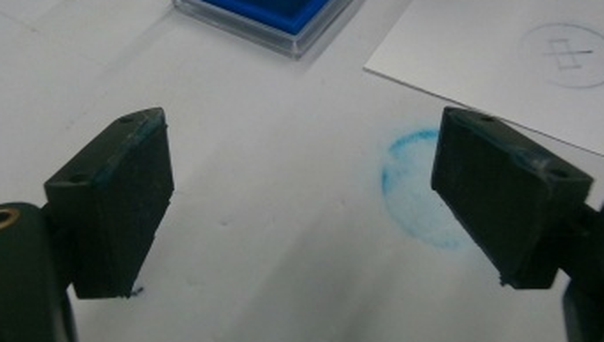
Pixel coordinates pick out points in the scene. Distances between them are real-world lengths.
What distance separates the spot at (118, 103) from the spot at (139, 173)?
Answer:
116 mm
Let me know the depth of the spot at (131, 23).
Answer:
210 mm
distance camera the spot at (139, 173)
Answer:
83 mm
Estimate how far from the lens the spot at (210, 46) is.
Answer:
195 mm
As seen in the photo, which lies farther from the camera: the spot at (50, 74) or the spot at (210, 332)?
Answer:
the spot at (50, 74)
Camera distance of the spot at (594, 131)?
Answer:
152 mm
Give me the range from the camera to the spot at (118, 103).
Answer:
180 mm
